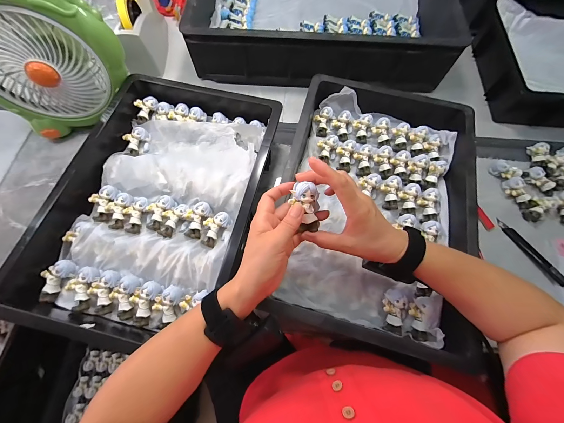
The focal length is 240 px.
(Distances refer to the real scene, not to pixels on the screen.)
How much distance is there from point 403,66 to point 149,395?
70.3cm

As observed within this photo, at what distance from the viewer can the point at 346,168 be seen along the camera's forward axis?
463 mm

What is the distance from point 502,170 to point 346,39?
1.318ft

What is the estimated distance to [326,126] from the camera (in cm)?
49.3

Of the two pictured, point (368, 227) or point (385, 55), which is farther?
point (385, 55)

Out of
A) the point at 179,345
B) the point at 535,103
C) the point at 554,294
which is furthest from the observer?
the point at 535,103

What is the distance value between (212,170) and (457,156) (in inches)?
17.58

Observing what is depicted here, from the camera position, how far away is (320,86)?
0.48 m

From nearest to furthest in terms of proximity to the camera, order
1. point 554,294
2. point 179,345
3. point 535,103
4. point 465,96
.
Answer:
point 179,345 → point 554,294 → point 535,103 → point 465,96

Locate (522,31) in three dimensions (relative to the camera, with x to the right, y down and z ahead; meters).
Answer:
(0.557, -0.418, 0.553)

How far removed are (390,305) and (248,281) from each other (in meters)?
0.23

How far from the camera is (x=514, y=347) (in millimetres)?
267

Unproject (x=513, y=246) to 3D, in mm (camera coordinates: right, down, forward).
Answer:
(412, 62, 426)

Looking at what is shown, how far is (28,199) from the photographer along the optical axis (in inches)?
18.59

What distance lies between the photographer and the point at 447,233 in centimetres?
39.2

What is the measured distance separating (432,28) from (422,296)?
64.2cm

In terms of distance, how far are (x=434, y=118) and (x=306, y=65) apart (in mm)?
294

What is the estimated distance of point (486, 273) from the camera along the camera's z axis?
271 mm

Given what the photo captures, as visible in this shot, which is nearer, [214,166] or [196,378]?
[196,378]

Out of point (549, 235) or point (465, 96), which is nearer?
point (549, 235)

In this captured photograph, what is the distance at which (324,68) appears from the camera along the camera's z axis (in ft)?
1.76

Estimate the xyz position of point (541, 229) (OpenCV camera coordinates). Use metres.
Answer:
(0.456, 0.032, 0.420)

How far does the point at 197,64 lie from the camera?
548mm
